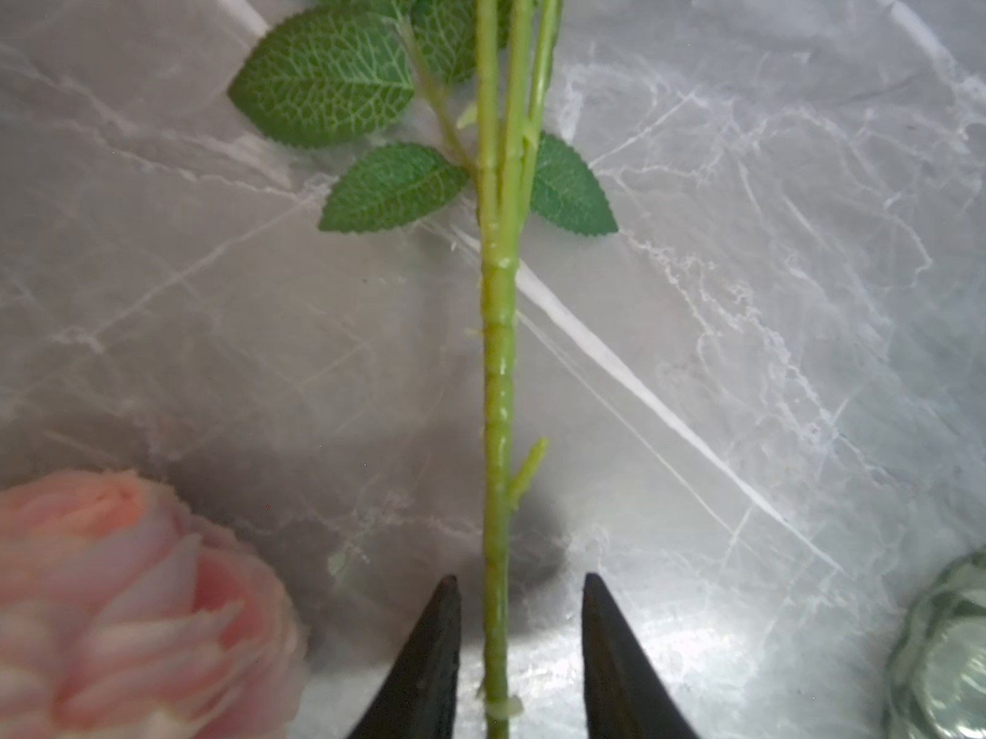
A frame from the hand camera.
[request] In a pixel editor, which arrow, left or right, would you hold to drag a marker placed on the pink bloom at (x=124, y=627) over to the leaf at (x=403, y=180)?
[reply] right
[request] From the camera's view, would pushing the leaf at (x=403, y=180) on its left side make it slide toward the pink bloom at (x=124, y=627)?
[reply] no
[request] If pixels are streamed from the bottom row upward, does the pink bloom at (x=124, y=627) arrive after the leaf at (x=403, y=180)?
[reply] no
